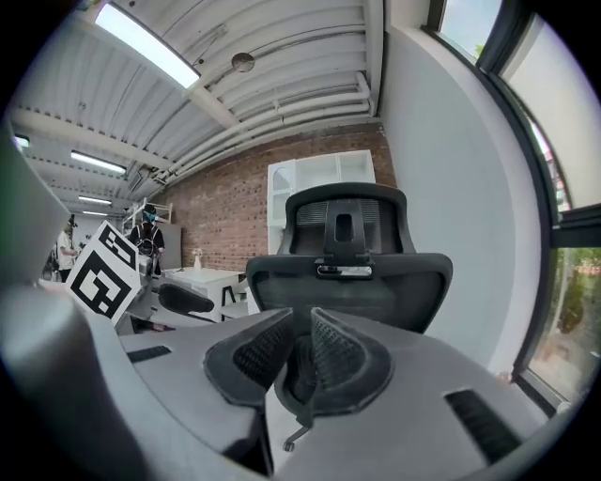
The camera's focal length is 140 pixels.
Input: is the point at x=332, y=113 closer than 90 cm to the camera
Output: No.
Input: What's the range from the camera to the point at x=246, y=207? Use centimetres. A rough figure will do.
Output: Roughly 184 cm.
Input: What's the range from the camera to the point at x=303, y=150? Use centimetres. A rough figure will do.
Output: Roughly 163 cm.
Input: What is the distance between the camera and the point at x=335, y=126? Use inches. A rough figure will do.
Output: Roughly 60 in.
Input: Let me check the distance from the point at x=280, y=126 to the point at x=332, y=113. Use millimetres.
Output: Roughly 670 mm.
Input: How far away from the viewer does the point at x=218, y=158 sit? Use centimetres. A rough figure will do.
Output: Roughly 205 cm.
